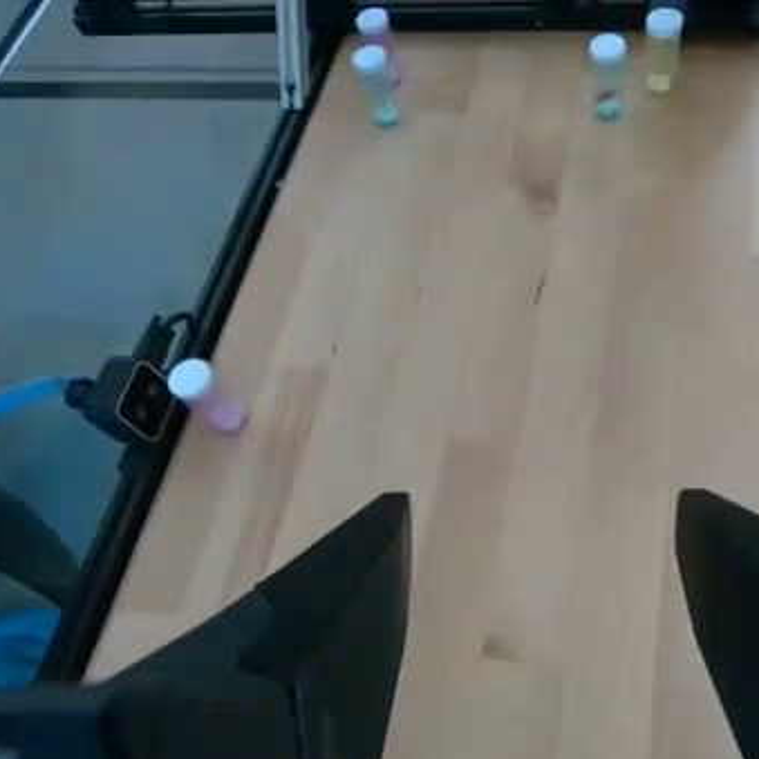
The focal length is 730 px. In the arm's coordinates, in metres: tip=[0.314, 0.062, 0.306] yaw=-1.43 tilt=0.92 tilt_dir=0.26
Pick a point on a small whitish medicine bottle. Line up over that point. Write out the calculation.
Small whitish medicine bottle: at (218, 410)
Where the gripper would land: (602, 753)
Offset right in the image ≈ -0.231 m
Offset up in the image ≈ 0.201 m
Image right, in the arm's axes = (cos(yaw), sin(yaw)) = (cos(-1.43), sin(-1.43)) = (0.140, -0.990)
Image up, in the arm's axes = (-sin(yaw), cos(yaw)) = (0.990, 0.140)
Move = offset right · image right + offset up · image up = -0.231 · (0.140, -0.990) + 0.201 · (0.990, 0.140) = (0.167, 0.257) m
Target = tip + move = (0.314, 0.062) + (0.167, 0.257) = (0.481, 0.319) m
Length of the move = √(0.167² + 0.257²) = 0.306 m
Already lined up (within 0.02 m)? 0.306 ≥ 0.02, so no
